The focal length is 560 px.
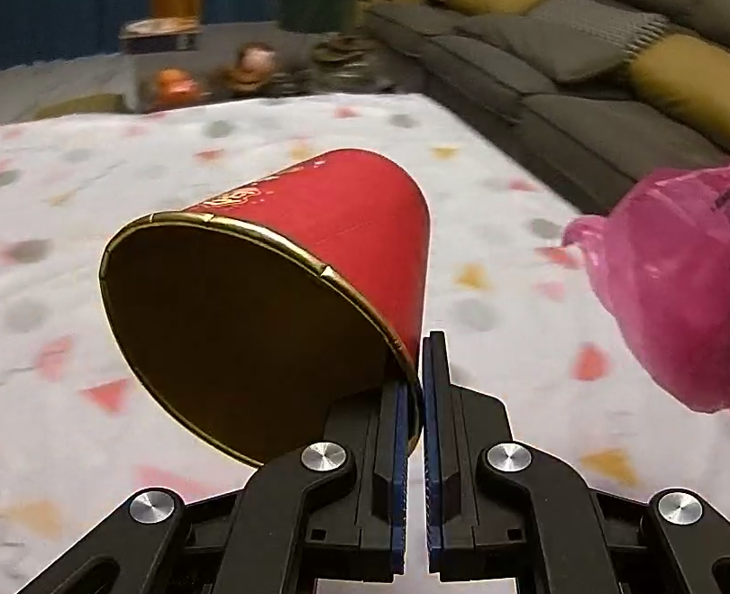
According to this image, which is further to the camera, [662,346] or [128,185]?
[128,185]

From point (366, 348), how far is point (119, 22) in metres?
3.214

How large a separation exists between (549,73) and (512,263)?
1.555 m

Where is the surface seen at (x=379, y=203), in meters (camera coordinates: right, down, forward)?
(0.004, -0.023, 0.131)

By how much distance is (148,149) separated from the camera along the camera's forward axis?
1.552 ft

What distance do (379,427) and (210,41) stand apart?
1.801 metres

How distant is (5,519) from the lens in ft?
0.646

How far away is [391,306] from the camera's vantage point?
0.103m

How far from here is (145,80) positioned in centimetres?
113.4

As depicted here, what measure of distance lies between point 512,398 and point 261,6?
3.243 meters

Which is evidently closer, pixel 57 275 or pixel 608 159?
pixel 57 275

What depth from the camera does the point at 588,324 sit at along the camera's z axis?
1.118 feet

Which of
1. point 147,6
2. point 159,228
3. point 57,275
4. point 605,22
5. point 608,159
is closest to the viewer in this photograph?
point 159,228

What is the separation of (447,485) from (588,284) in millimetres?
335

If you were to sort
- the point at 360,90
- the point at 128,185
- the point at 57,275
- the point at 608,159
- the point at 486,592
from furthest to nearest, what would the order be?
1. the point at 608,159
2. the point at 360,90
3. the point at 128,185
4. the point at 57,275
5. the point at 486,592

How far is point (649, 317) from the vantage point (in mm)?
153

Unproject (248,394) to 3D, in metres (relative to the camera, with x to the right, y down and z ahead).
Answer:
(-0.032, 0.027, 0.147)

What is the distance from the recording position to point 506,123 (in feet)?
5.450

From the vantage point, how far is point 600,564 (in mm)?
59

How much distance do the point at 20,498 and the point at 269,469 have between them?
20.7 cm

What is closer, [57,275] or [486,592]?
[486,592]

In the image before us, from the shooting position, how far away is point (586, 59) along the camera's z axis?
165.5 centimetres

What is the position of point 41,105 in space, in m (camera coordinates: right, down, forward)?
(-1.494, -0.794, 2.073)
